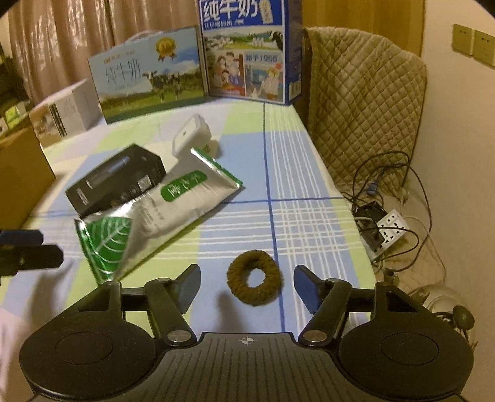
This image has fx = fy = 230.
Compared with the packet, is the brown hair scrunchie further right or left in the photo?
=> right
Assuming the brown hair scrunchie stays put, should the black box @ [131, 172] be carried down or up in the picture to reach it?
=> down
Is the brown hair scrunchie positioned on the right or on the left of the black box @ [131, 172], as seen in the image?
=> right
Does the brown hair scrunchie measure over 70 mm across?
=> No
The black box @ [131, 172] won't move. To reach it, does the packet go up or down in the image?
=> up
